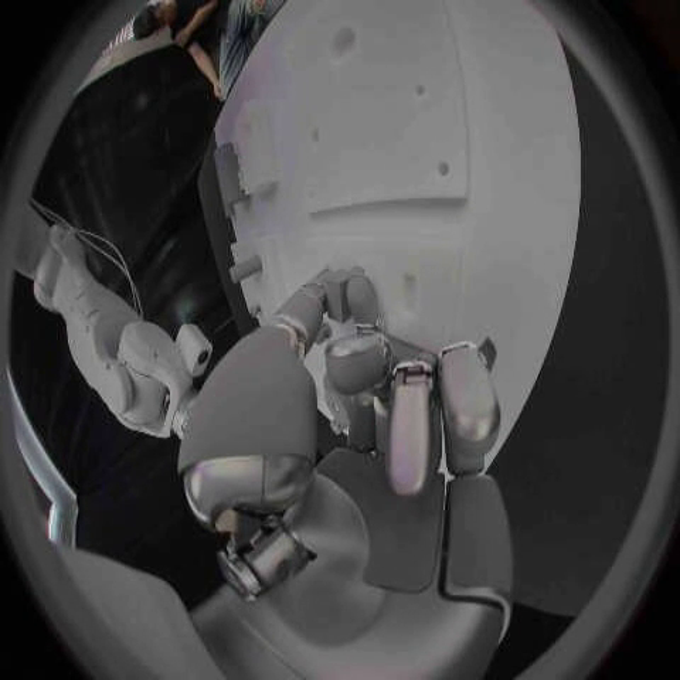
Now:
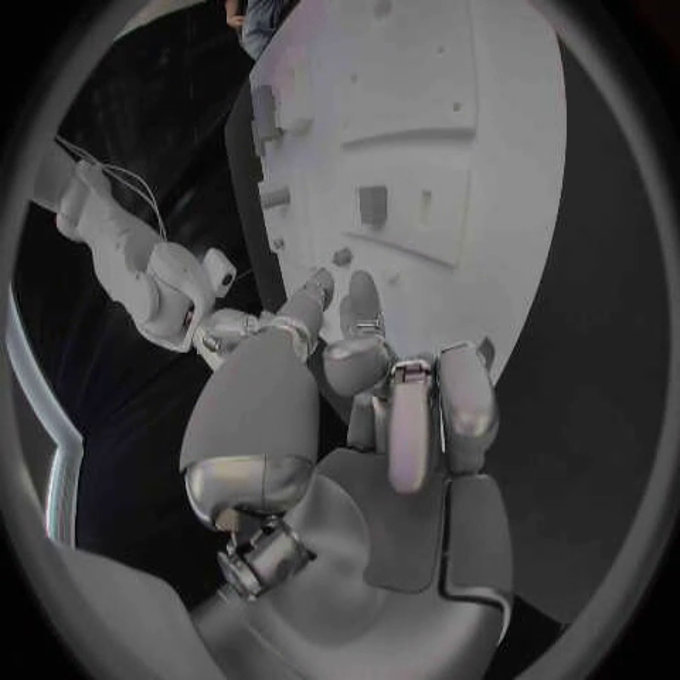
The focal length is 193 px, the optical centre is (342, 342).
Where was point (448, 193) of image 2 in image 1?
[436, 276]
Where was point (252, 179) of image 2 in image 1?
[227, 238]
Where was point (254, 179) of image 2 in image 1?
[228, 239]
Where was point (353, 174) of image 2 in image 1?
[325, 249]
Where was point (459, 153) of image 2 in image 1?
[447, 223]
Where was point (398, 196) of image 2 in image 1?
[377, 278]
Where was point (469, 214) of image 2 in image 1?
[460, 295]
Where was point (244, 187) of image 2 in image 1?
[221, 244]
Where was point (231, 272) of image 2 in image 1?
[207, 348]
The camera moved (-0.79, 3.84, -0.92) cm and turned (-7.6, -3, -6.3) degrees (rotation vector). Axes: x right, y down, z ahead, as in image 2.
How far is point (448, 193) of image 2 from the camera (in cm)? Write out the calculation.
Match in image 1: (436, 276)
Lens distortion: too large to triangulate
Estimated depth ≈ 9.1 cm
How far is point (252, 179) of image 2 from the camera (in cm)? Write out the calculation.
Match in image 1: (227, 238)
Lens distortion: too large to triangulate
Estimated depth ≈ 32.8 cm
